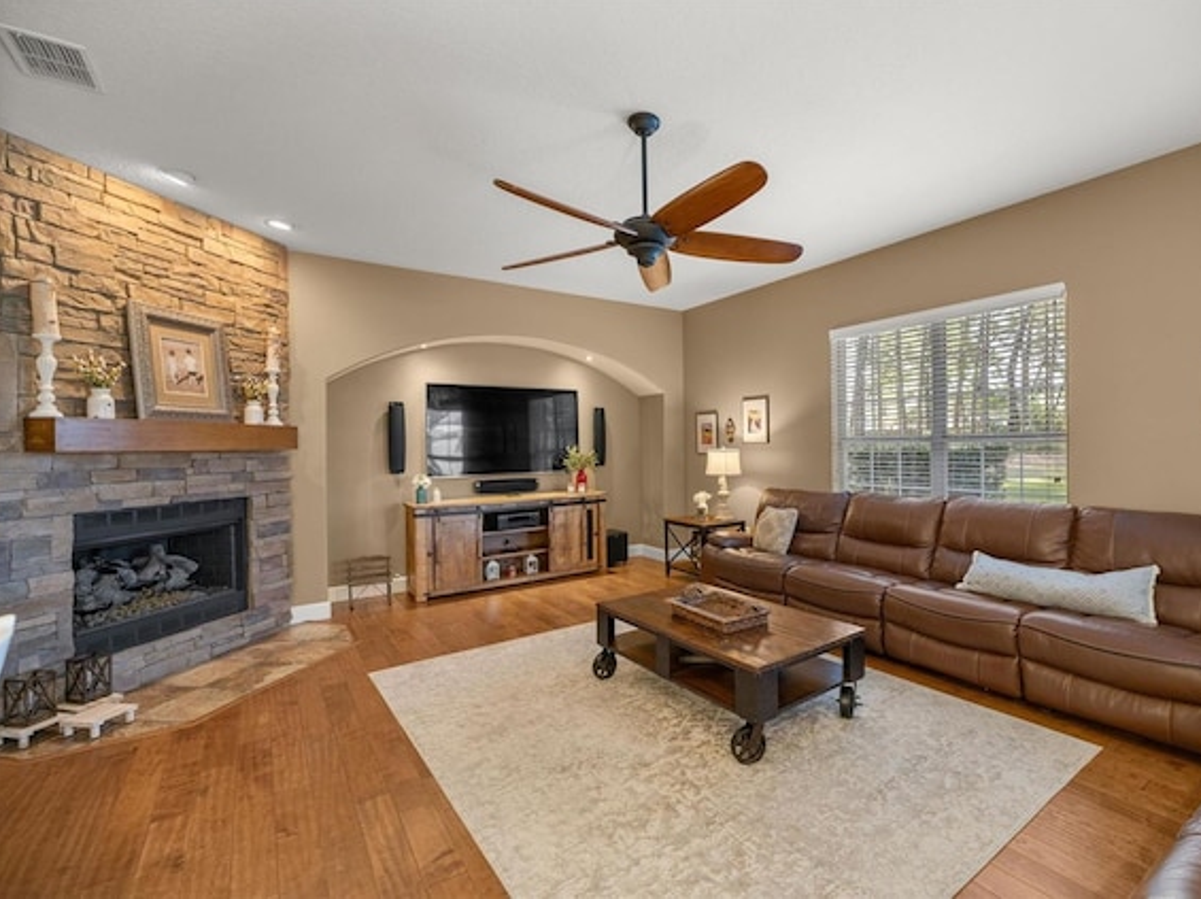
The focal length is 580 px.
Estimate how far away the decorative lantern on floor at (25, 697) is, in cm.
274.8
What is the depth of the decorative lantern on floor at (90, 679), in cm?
295.7
